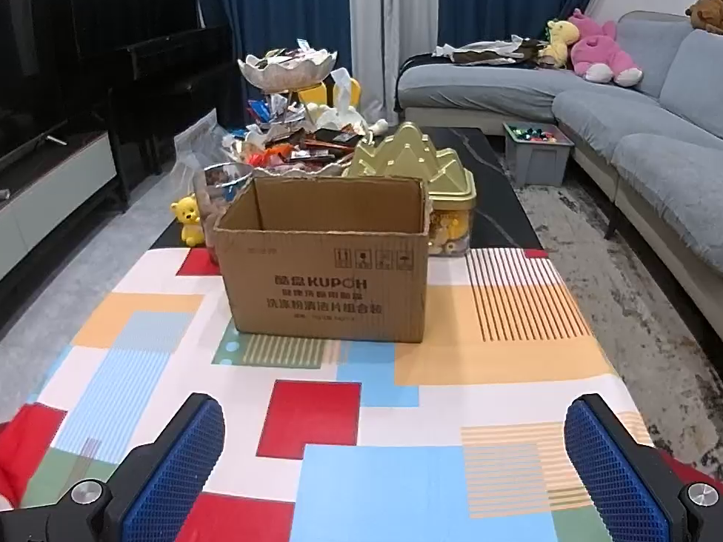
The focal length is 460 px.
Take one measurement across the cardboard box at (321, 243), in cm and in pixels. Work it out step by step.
True span ≈ 20.7 cm
Edge pixels: (319, 337), (323, 178)
Apparent span = √((323 - 319)² + (337 - 178)²) = 159 px
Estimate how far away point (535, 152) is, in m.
1.878
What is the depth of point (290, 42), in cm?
258.2
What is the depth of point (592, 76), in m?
2.128
